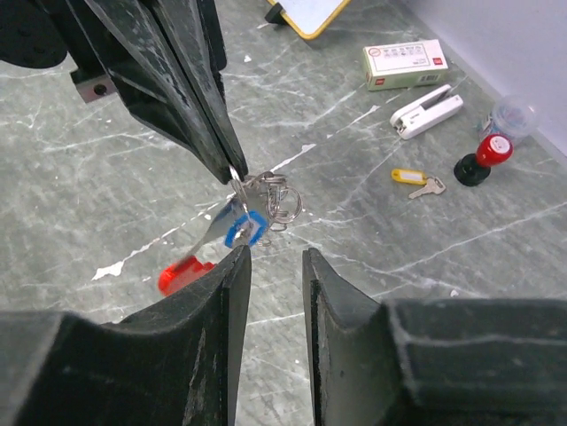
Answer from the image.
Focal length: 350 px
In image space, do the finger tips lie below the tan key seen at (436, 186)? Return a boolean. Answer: true
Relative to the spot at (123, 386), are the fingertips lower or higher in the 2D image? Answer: higher
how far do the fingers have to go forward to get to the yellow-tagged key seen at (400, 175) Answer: 250 mm
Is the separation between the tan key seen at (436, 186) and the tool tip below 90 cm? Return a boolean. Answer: true
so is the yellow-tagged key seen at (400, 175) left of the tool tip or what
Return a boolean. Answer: false
